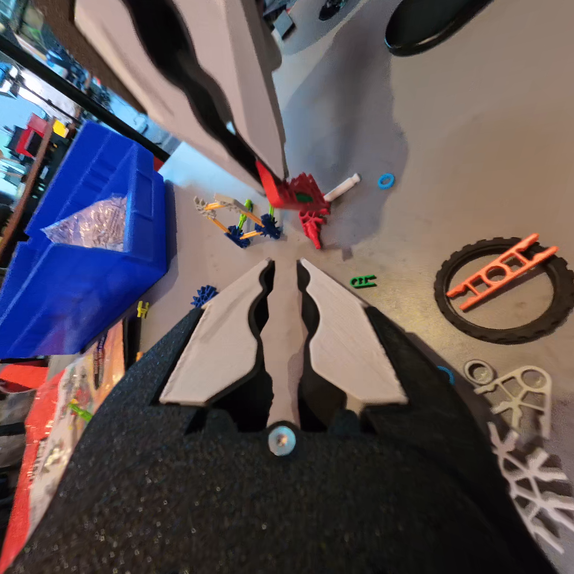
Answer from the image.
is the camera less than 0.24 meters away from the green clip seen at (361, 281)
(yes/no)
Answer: yes
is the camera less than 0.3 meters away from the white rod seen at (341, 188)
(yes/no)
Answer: yes
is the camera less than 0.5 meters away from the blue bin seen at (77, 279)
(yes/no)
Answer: yes
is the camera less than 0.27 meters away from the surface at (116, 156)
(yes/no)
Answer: no
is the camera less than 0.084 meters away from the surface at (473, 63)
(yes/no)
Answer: no
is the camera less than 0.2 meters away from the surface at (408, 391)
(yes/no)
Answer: yes
